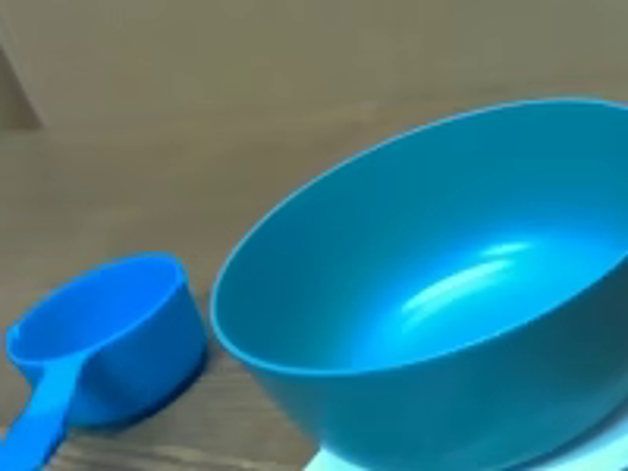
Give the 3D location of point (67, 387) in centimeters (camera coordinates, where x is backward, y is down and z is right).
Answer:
(-47.6, 6.4, -10.1)

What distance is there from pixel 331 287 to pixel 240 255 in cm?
4.4

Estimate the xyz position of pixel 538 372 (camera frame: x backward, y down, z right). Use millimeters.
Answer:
(-287, 39, 64)

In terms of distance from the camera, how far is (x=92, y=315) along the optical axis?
57.5cm

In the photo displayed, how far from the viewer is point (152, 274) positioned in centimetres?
56.5

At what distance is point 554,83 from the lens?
0.705 m

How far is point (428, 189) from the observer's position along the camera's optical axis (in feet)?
1.401

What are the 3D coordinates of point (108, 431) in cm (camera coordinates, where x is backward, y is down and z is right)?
(-52.7, 9.2, -9.3)

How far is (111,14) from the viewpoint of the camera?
36.83 inches

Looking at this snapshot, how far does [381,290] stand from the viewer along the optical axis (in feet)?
1.392

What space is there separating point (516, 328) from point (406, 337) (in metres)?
0.139

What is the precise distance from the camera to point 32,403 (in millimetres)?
475

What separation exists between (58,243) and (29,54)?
1.029 ft

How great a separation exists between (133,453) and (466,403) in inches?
9.78

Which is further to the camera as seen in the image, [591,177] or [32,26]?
[32,26]

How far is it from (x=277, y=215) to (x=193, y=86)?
539 millimetres

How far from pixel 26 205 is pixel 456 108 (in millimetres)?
375

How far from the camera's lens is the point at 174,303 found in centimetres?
52.0

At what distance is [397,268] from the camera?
427 mm
